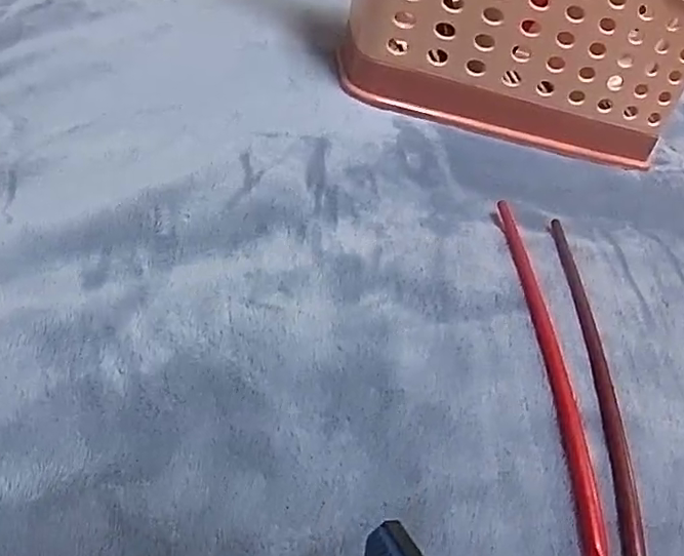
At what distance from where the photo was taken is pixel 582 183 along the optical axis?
300mm

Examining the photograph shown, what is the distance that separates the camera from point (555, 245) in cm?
25.7

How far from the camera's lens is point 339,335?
0.195m

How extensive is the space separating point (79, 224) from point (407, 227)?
0.119 metres

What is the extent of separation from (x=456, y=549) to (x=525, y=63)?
219 millimetres

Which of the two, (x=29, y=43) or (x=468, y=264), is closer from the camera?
(x=468, y=264)

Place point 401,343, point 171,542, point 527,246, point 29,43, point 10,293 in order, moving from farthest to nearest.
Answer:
1. point 29,43
2. point 527,246
3. point 401,343
4. point 10,293
5. point 171,542

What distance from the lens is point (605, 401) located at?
0.680 ft

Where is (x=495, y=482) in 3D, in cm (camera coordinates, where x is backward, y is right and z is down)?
(-17.7, 4.8, 5.8)

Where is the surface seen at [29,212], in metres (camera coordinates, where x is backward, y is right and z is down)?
(-0.200, -0.107, -0.025)

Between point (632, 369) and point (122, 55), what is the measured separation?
0.855 ft

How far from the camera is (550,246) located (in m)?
0.255

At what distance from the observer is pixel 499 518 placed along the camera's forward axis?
0.558 feet

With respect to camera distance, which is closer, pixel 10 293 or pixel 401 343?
pixel 10 293

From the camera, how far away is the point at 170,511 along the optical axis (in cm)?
14.3

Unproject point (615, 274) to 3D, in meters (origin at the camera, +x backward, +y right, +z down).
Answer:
(-0.256, 0.120, -0.005)

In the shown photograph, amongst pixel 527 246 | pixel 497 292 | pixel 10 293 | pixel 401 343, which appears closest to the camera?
pixel 10 293

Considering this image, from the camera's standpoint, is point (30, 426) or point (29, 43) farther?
point (29, 43)

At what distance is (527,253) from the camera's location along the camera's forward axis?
24.7 cm

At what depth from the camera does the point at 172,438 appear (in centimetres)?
15.5

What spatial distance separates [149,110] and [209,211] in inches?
2.67

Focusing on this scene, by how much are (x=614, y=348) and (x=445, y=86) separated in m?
0.141

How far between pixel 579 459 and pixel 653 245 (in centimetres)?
14.0
